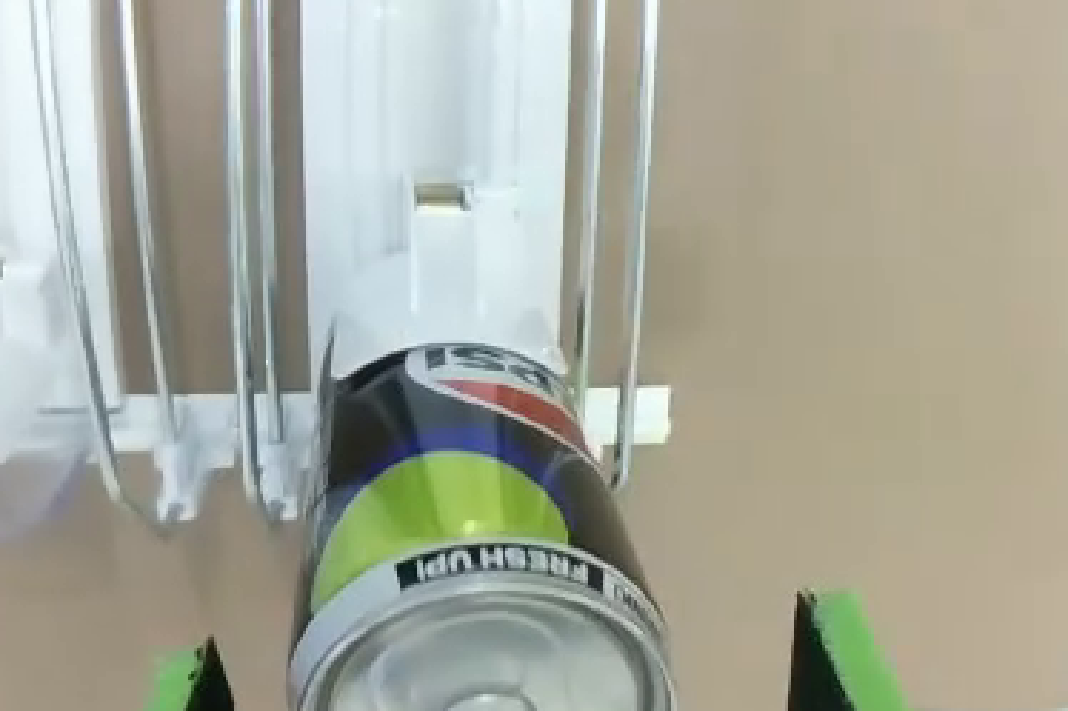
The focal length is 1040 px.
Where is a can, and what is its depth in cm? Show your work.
Location: (484, 703)
Edges: (298, 627), (643, 579)
Apparent size = √((643 - 298)² + (627 - 579)²) = 348 px
Real size ≈ 4.9 cm
Depth = focal length × real size / apparent size = 1040 × 4.9 / 348 = 14.6 cm
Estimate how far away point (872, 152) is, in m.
0.267
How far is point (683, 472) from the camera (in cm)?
29.6
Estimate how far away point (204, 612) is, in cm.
30.0
